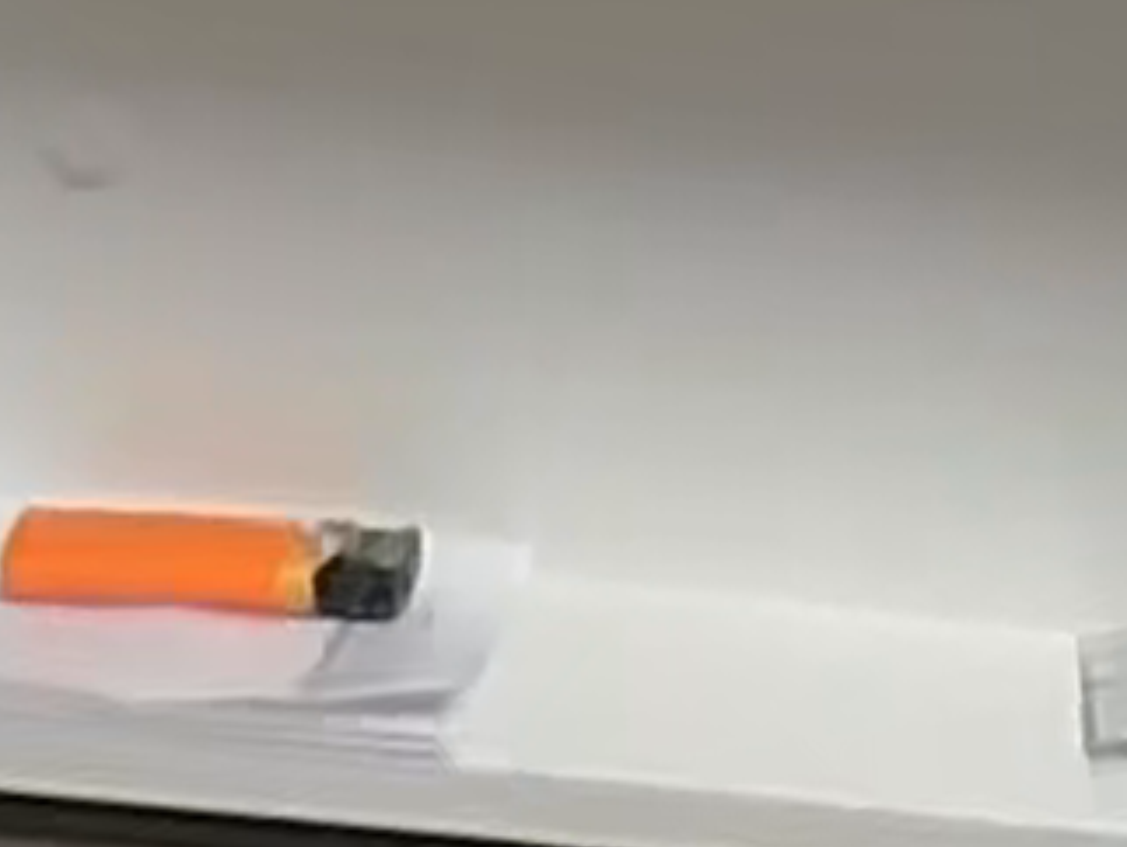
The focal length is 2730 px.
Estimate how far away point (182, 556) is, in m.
0.537
